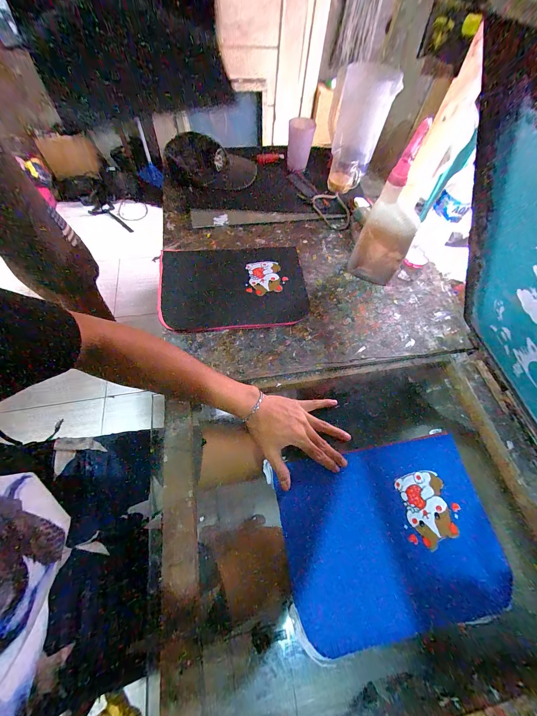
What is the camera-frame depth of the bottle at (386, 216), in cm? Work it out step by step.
Edges: (431, 117), (360, 278)
Real size across the line of sight ≈ 33.9 cm
Size in the image = √((431 − 360)² + (278 − 117)²) = 176 px
Focal length ≈ 260 px
Depth = focal length × real size ÷ size in the image = 260 × 33.9 ÷ 176 = 50.1 cm
